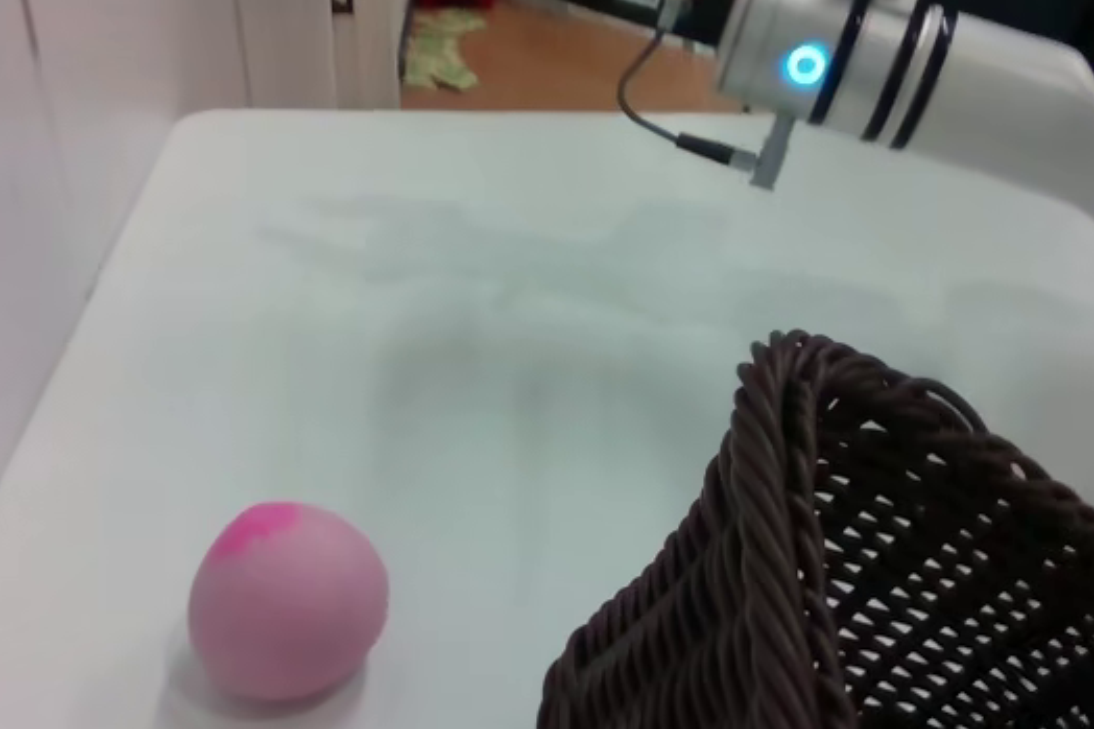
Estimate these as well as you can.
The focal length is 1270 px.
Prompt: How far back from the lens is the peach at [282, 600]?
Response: about 39.7 centimeters

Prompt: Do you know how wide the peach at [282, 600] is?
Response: about 6.4 centimeters

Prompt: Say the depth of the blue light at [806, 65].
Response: about 47.7 centimeters

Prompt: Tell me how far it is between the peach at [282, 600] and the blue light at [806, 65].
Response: about 27.5 centimeters

